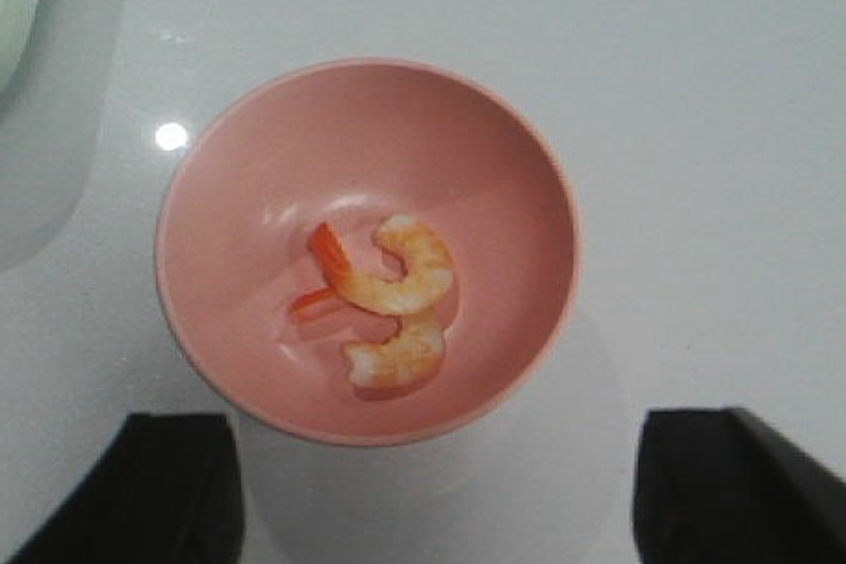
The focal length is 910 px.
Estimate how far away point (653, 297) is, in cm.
34.6
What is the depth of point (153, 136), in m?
0.372
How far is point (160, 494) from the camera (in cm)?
9.1
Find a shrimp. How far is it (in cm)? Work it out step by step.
Position in the image: (392, 364)
Edge pixels: (349, 378), (442, 333)
Size in pixels = sqrt((442 - 349)**2 + (378 - 333)**2) = 103 px
Actual size ~ 3.7 cm
Distance from the camera = focal length * actual size / size in pixels = 910 * 3.7 / 103 = 32.7 cm
